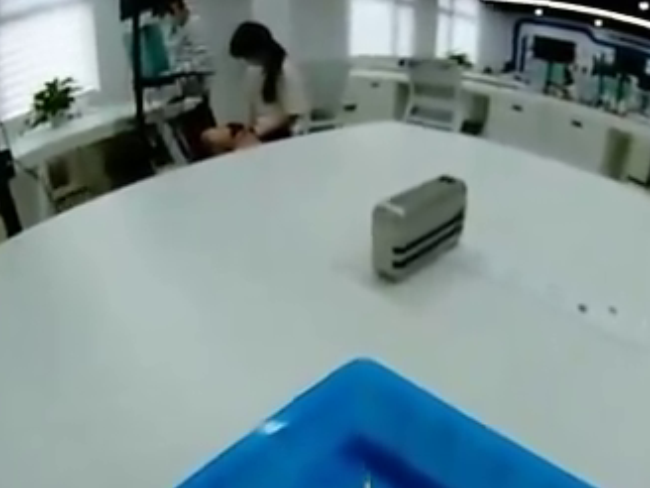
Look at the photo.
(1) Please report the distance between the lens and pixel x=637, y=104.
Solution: Around 381.3 cm
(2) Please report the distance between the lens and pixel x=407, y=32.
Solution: Around 552.5 cm
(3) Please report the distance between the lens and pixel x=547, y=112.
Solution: Around 212.2 cm
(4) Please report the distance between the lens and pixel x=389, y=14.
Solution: Around 516.0 cm
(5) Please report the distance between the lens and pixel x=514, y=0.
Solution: Around 525.6 cm
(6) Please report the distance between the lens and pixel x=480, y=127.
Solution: Around 263.1 cm
